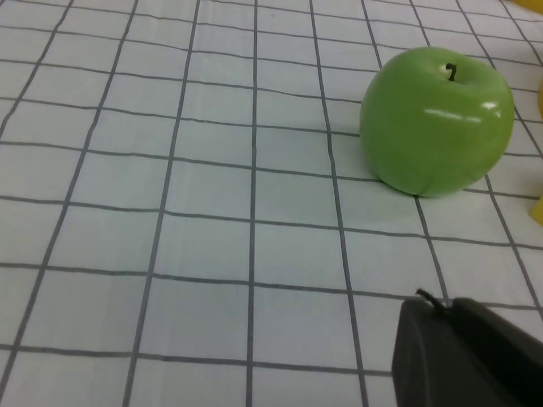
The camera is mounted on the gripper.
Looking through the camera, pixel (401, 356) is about 4.5 in away.
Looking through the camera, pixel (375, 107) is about 11.4 in away.
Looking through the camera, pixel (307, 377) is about 8.8 in away.
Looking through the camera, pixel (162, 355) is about 8.6 in away.
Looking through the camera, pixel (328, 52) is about 16.4 in away.
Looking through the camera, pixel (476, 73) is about 11.2 in away.
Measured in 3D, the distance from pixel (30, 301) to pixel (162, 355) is 2.6 in.
